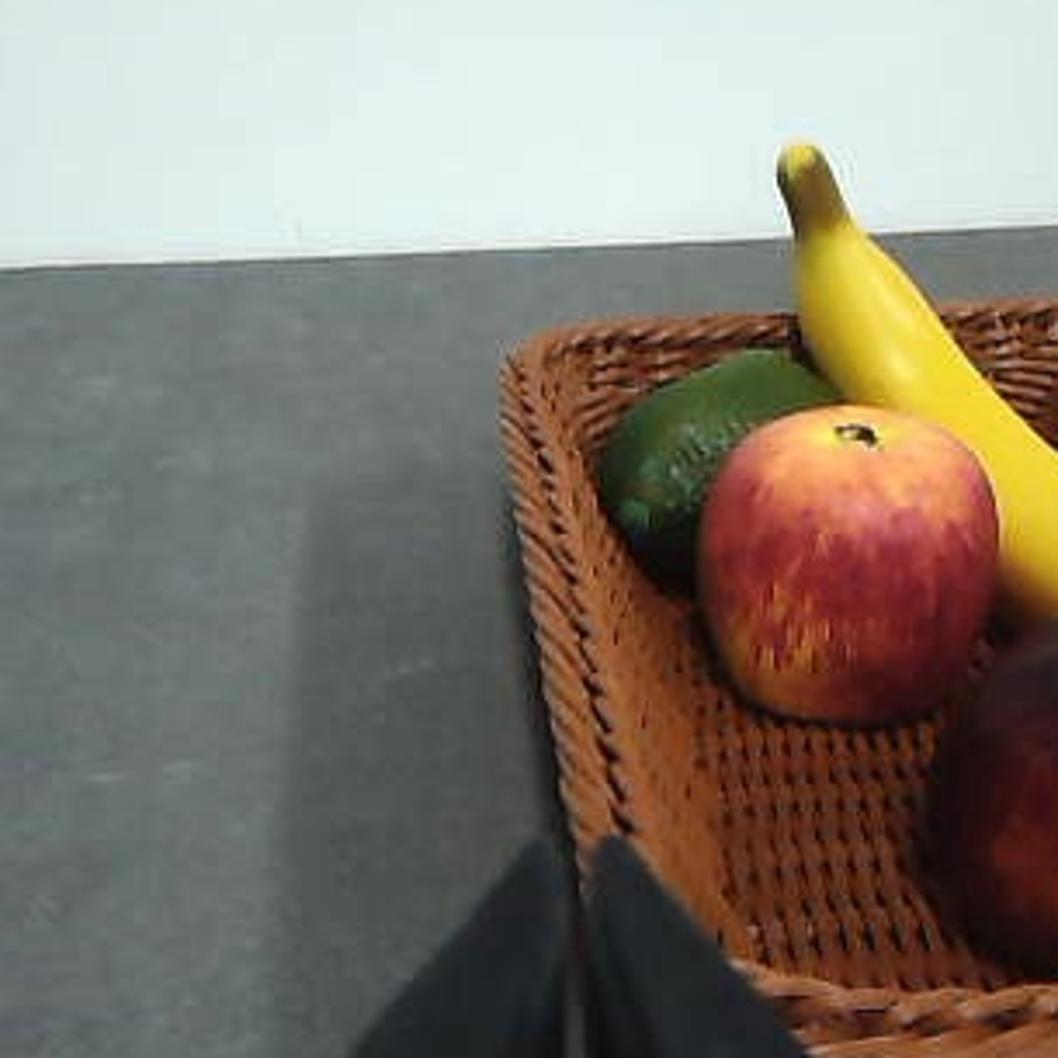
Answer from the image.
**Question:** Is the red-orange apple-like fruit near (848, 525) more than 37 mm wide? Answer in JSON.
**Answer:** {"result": true}

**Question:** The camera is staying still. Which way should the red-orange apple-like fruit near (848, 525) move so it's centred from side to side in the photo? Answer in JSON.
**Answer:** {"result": "left"}

